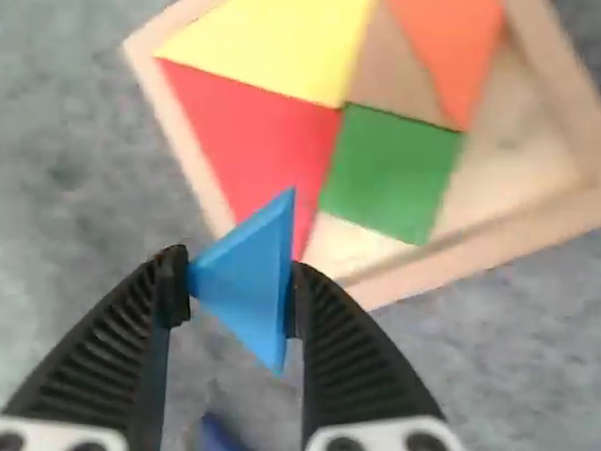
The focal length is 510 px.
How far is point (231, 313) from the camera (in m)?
0.125
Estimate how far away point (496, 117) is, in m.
0.168
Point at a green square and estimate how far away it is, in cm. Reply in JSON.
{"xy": [394, 168], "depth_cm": 17.4}
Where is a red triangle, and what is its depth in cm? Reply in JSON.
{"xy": [247, 140], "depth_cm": 19.7}
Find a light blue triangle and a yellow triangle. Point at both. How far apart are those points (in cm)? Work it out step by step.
Light blue triangle: at (257, 314), depth ≈ 12.3 cm
Yellow triangle: at (287, 29), depth ≈ 18.4 cm
Offset in the image plane ≈ 8.8 cm
Depth offset = 18.4 − 12.3 = 6.1 cm
Straight-line distance = √(offset in the image plane² + depth offset²) = √(8.8² + 6.1²) = 10.7 cm
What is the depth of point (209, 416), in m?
0.223
